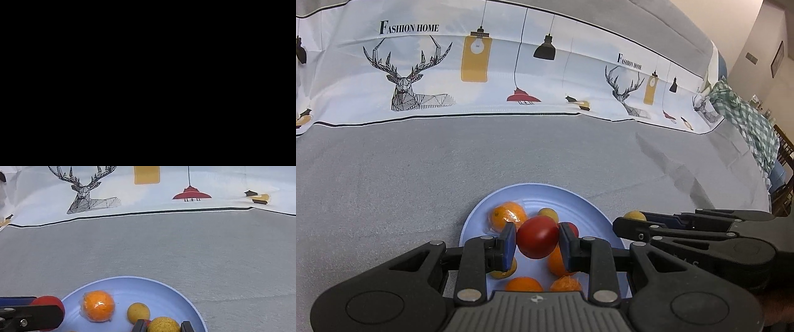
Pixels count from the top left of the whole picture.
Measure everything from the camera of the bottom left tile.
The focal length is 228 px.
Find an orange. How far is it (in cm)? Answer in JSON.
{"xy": [98, 306], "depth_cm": 25.6}
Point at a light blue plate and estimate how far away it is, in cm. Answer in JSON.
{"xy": [178, 300], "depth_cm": 26.6}
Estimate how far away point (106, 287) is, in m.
0.290
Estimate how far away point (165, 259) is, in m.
0.343
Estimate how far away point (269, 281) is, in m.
0.300
